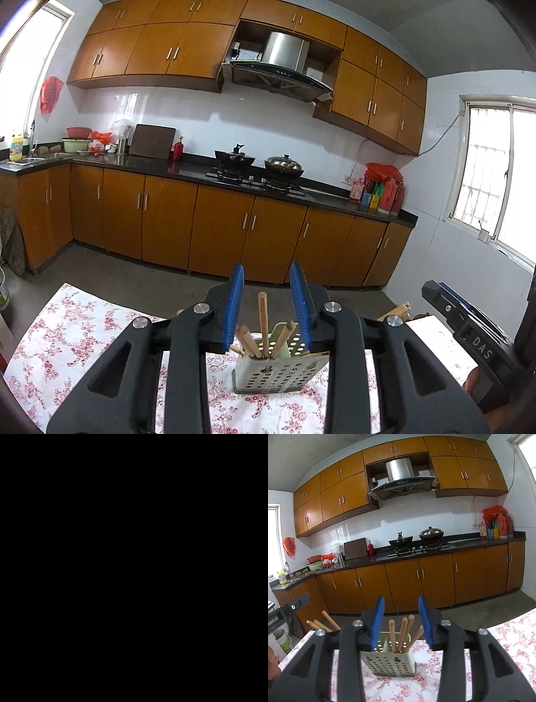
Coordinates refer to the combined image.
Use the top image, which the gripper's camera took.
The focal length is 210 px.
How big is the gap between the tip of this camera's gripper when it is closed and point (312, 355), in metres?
0.190

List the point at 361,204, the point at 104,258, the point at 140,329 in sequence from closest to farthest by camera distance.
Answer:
the point at 140,329
the point at 104,258
the point at 361,204

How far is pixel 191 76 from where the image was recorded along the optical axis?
1.193 m

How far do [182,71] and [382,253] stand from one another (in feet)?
7.459

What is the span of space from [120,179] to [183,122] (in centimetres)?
80.3

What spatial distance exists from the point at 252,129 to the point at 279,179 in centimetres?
56.7

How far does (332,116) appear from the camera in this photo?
1.580m

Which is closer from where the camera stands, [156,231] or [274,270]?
[156,231]

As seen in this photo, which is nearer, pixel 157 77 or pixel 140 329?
pixel 140 329

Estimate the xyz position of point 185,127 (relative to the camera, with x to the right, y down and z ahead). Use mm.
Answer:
(-738, -807, 1635)

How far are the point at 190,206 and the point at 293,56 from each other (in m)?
1.426

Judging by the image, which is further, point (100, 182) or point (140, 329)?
point (100, 182)

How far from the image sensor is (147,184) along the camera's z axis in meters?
1.201

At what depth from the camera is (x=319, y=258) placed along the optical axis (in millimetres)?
1588

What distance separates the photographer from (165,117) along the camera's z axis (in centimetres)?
157.1

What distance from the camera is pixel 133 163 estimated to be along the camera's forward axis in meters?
1.279

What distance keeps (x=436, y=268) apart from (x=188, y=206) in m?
2.068

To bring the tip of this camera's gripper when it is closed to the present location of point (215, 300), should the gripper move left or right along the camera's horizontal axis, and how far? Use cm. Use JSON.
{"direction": "left", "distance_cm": 2.5}

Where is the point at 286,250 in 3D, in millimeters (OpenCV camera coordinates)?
(140, 252, 1520)

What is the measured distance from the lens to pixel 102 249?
53.07 inches

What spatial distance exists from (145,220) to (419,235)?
2.337 meters

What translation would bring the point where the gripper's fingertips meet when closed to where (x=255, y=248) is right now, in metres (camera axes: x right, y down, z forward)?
(-0.088, 0.190, 1.342)

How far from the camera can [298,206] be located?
1423mm

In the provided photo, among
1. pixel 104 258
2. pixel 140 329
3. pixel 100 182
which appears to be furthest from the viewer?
pixel 104 258

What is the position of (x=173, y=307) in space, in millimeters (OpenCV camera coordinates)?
(-594, 575, 1125)

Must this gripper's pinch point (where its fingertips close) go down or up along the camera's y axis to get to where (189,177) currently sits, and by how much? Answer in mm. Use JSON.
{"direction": "up", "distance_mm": 288}

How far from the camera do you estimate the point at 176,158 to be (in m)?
1.636
